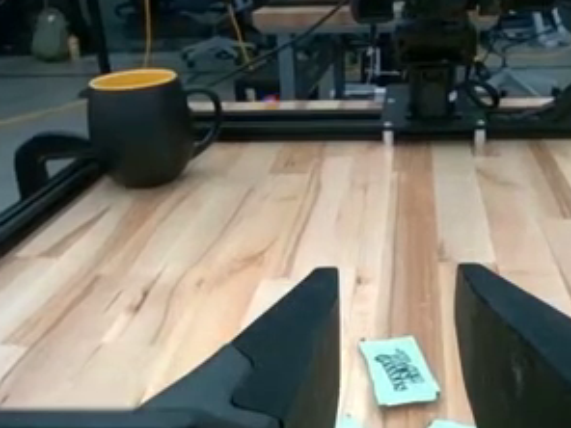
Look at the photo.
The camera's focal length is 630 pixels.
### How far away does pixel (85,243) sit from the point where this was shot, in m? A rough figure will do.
0.55 m

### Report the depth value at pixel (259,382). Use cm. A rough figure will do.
7 cm

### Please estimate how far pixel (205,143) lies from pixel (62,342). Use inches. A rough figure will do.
14 in

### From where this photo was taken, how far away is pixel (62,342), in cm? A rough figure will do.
42 cm

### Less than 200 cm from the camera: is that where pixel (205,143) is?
yes

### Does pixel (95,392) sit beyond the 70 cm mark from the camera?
no

